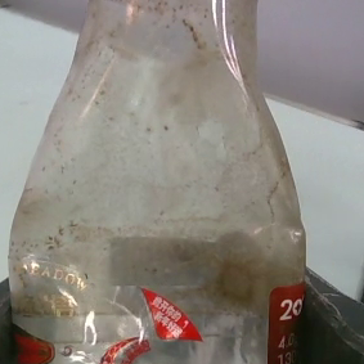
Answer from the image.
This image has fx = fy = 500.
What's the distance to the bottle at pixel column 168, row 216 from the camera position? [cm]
10.0
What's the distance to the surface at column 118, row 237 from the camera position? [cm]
9.9
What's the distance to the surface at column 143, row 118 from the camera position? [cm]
10.3
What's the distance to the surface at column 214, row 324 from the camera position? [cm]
10.1
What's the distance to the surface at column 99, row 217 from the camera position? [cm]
10.0
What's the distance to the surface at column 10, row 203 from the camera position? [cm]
54.8
